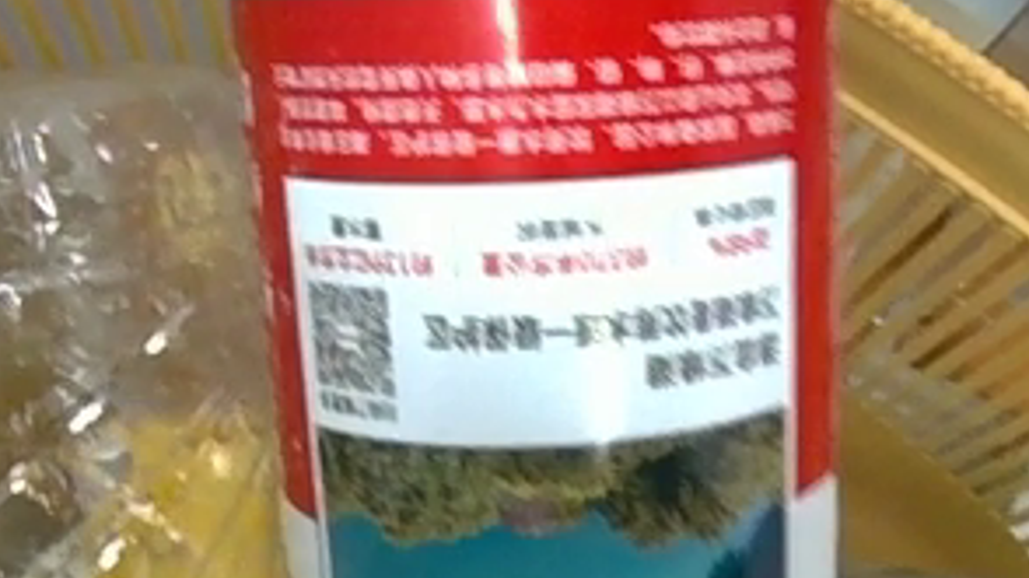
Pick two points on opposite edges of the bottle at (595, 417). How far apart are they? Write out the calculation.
Physical span ≈ 5.4 cm
Endpoints: (286, 430), (831, 408)
Span in pixels = sqrt((831 - 286)^2 + (430 - 408)^2) = 545 px
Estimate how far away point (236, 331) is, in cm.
16.8
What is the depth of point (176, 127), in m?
0.16
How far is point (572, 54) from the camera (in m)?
0.13
